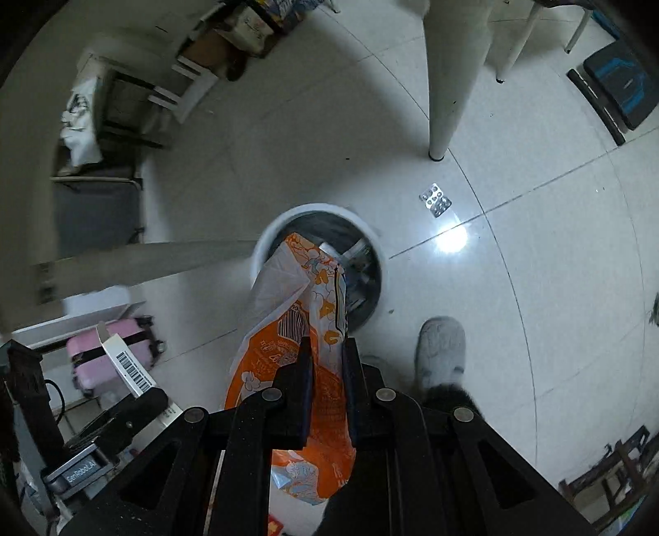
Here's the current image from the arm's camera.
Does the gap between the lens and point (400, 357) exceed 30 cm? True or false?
True
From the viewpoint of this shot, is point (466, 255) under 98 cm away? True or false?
True
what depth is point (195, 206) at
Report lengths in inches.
I'd say 32.0 in.
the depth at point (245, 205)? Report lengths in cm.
73.9 cm from the camera.
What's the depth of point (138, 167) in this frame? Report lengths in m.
I'd say 0.933 m.
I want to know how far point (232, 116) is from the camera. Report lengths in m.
Maybe 0.722 m.
